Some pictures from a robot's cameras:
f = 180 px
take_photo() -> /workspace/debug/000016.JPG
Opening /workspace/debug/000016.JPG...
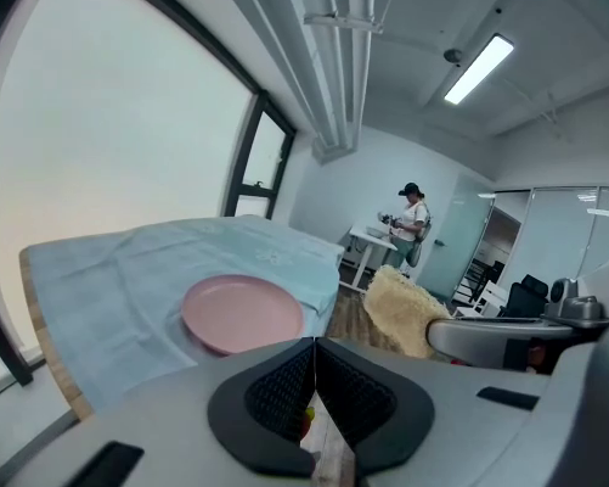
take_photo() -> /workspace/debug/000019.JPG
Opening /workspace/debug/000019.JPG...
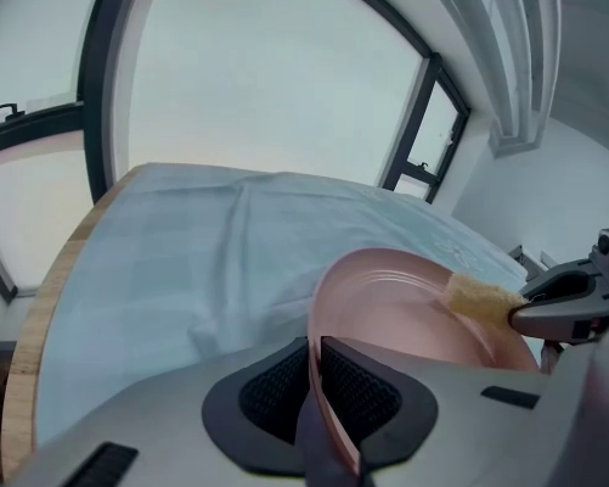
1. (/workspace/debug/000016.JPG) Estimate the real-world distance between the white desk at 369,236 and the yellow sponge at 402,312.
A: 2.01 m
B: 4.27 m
A: 2.01 m
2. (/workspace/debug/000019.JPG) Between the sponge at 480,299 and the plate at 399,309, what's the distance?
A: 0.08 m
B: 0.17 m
A: 0.08 m
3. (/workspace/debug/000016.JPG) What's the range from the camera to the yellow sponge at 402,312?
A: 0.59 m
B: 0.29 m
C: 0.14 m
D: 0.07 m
C: 0.14 m
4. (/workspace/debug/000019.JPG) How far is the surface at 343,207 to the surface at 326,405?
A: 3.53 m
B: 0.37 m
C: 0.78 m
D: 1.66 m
B: 0.37 m
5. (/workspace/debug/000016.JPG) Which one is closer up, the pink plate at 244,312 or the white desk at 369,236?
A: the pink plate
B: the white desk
A: the pink plate
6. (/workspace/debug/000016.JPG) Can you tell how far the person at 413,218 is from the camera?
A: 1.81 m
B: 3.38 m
A: 1.81 m
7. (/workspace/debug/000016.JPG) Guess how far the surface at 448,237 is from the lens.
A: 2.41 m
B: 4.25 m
A: 2.41 m
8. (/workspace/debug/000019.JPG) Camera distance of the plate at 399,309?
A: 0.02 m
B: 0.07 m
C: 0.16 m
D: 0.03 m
C: 0.16 m
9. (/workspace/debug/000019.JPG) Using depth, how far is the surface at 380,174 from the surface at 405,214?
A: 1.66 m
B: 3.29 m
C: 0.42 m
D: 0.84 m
D: 0.84 m
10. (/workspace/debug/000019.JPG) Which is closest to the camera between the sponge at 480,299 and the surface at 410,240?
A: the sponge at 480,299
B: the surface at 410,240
A: the sponge at 480,299
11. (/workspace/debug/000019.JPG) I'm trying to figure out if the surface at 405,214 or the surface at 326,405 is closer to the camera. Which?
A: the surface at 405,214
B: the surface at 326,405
B: the surface at 326,405
